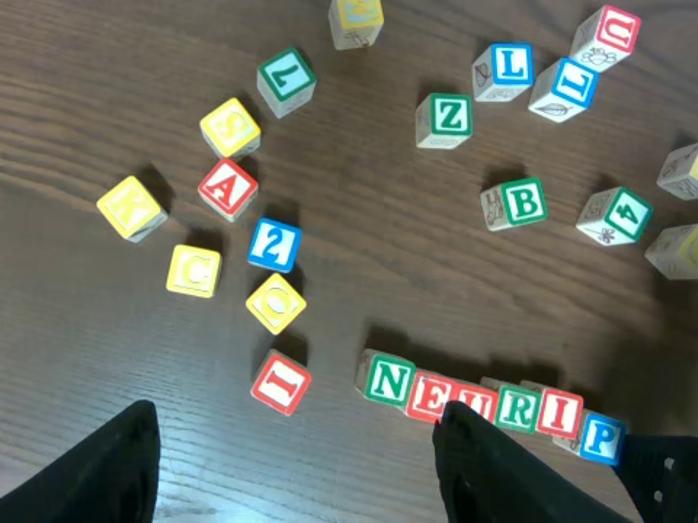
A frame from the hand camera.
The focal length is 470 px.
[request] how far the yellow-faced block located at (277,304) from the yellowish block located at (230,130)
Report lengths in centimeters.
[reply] I get 11.9 cm.
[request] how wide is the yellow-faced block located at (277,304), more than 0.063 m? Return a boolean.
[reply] False
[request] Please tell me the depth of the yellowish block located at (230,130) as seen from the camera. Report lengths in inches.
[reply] I'd estimate 12.2 in.
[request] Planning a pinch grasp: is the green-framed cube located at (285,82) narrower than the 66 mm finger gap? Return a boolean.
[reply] True
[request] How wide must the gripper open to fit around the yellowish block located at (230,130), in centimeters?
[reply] Something like 3.2 cm.
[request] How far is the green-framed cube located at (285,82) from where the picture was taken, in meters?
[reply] Close to 0.316 m.
